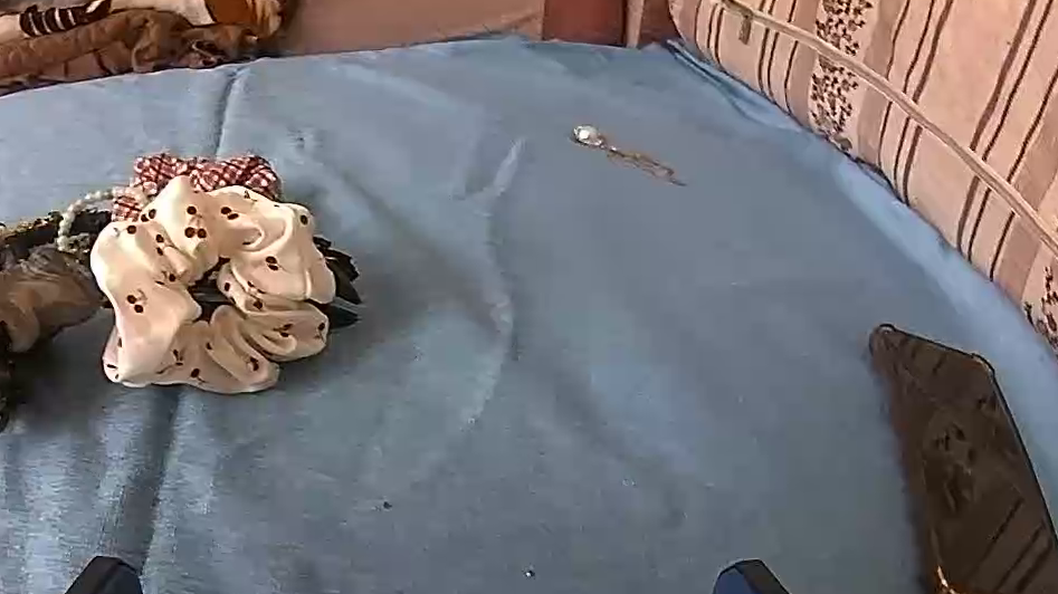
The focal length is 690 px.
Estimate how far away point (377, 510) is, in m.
0.21
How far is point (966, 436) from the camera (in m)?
0.23
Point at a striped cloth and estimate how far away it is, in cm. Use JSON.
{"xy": [902, 12], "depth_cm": 33.7}
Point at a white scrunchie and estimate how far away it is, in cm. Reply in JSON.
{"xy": [275, 275], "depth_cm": 23.2}
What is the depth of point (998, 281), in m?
0.30
